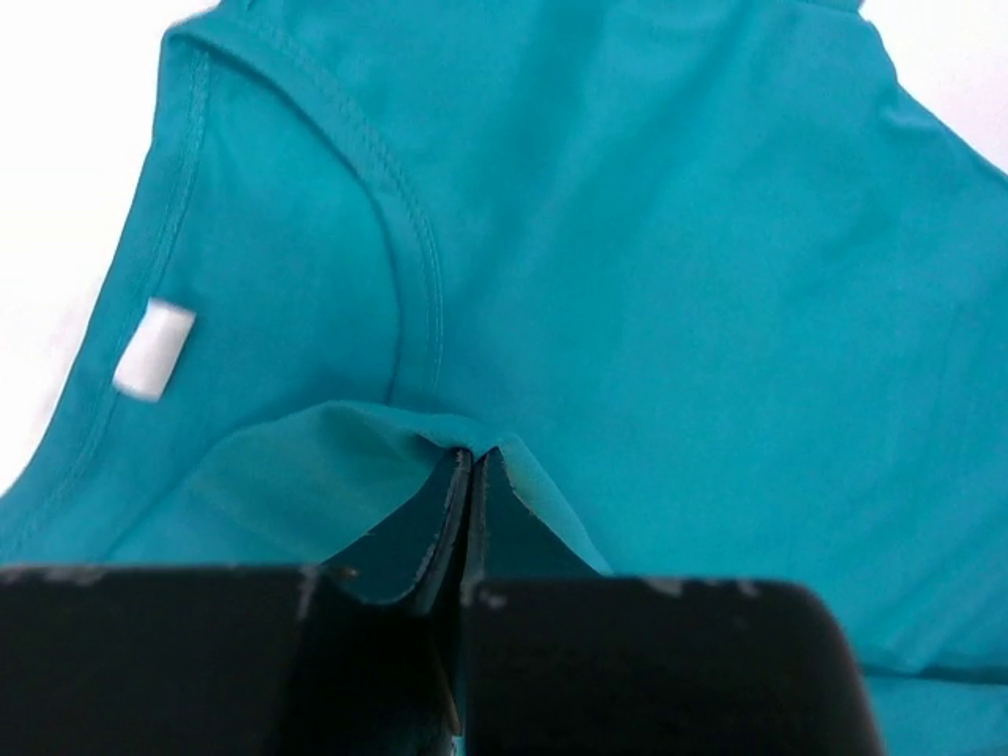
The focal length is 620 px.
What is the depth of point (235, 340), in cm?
18.3
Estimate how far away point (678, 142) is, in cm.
22.4
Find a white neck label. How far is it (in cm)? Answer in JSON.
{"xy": [155, 348], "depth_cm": 17.6}
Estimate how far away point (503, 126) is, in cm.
20.0
